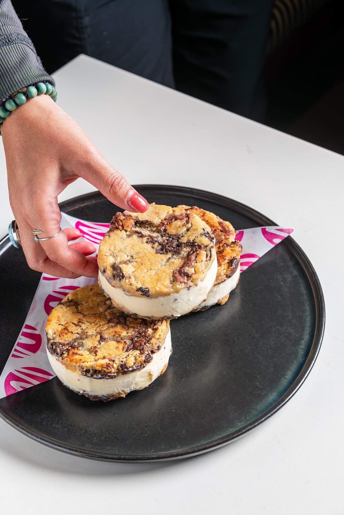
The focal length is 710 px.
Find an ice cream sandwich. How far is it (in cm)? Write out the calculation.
Pixel: (104, 346)
Endpoints: (46, 323), (165, 369)
Span in pixels = √((165 - 46)² + (369 - 323)²) = 128 px
Physical span ≈ 9.0 cm
Distance from the camera = focal length · physical span / span in pixels = 710 · 9.0 / 128 = 49.9 cm
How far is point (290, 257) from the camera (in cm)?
60.1
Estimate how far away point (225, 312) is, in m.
0.565
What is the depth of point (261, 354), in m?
0.533
